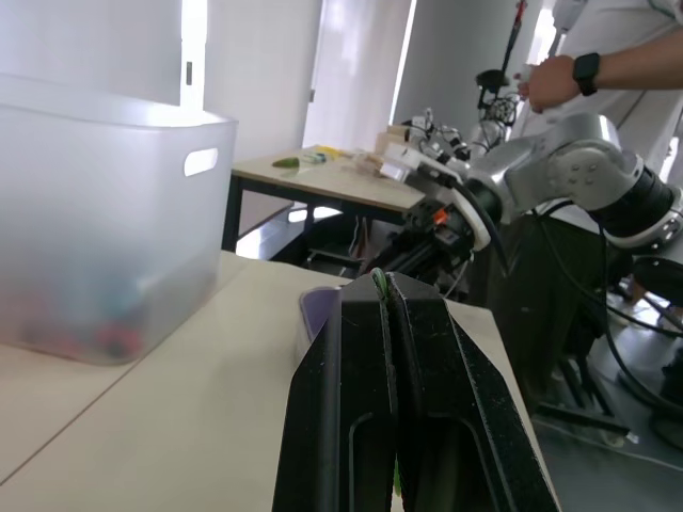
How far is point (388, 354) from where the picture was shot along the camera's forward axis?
0.07m

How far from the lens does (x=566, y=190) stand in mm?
351

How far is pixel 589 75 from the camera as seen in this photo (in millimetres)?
785

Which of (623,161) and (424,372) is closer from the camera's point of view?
(424,372)

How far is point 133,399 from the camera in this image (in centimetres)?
36.2

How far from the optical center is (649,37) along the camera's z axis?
0.85 metres

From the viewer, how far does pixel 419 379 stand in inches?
2.38

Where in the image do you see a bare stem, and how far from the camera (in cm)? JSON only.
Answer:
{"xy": [379, 283], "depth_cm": 8.7}

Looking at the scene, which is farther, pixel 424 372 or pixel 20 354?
pixel 20 354

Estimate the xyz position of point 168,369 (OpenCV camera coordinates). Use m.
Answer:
(-0.169, 0.110, 0.405)

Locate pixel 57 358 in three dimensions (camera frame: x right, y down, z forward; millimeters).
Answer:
(-267, 96, 389)

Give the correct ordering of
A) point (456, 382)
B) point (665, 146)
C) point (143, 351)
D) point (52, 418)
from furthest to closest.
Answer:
point (665, 146)
point (143, 351)
point (52, 418)
point (456, 382)

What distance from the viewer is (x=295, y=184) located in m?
1.29

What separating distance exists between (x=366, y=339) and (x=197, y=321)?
46.1 cm

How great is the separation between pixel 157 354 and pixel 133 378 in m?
0.04

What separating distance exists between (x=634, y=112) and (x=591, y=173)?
0.73 metres

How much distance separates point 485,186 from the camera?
14.14 inches
